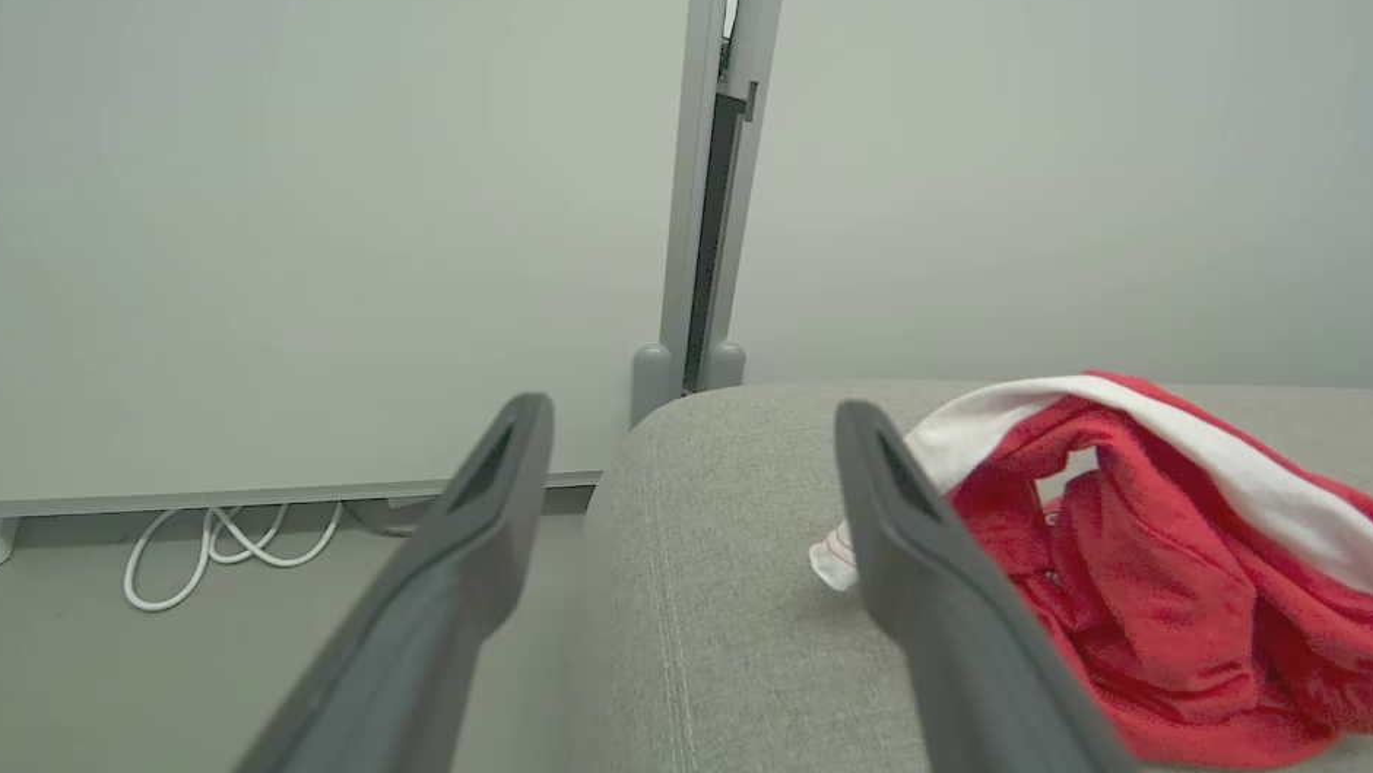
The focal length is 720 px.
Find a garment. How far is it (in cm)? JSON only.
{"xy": [1233, 596], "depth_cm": 22.1}
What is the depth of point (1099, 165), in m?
0.714
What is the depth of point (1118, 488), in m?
0.231
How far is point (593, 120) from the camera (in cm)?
59.7
